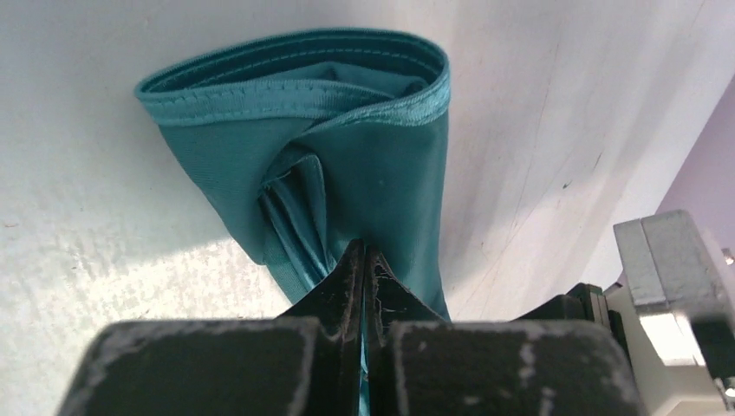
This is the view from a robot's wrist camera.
**Question:** Depth reading at point x=119, y=200 (mm)? Just the number.
**Answer:** 106

**Question:** Estimate depth: point x=644, y=42. [mm] Just the number.
**Answer:** 268

**Question:** Depth reading at point x=136, y=161 (mm)? Just the number.
**Answer:** 104

